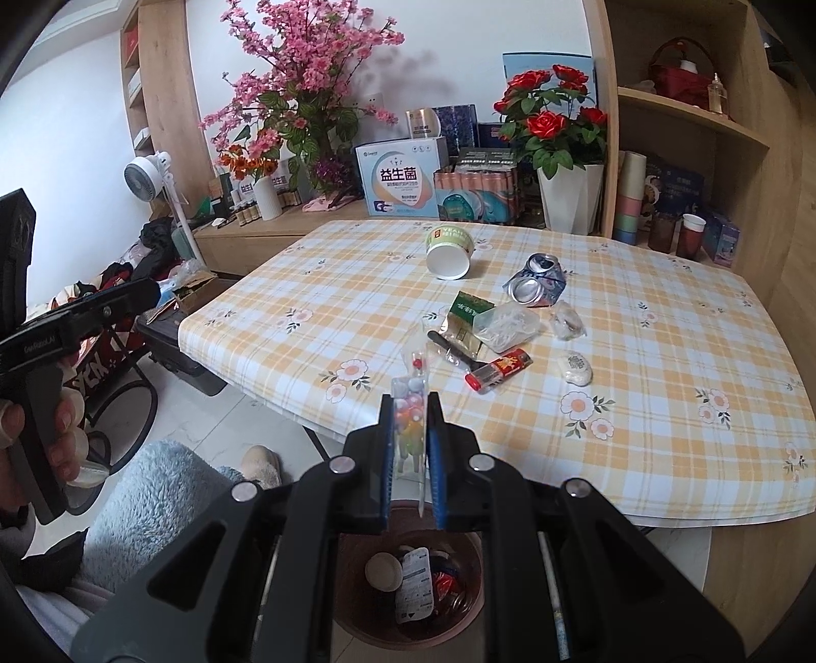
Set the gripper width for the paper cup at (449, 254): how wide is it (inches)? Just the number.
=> 2.9
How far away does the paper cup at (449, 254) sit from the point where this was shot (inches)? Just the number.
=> 19.3
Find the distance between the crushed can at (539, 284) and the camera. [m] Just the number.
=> 0.435
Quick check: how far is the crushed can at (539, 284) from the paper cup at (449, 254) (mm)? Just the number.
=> 150
